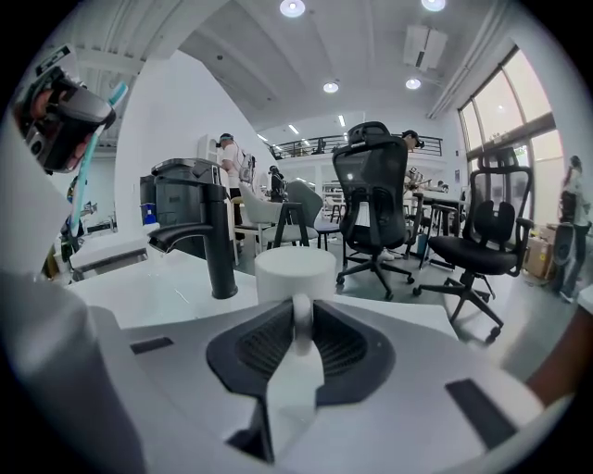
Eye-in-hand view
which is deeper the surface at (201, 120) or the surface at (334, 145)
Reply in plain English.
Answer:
The surface at (334, 145), by depth.
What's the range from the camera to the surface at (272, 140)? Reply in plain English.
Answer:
About 5.79 meters from the camera.
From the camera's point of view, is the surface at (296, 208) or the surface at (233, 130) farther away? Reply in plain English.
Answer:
I think the surface at (233, 130).
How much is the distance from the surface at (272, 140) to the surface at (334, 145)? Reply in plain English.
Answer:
Just about 2.89 meters.
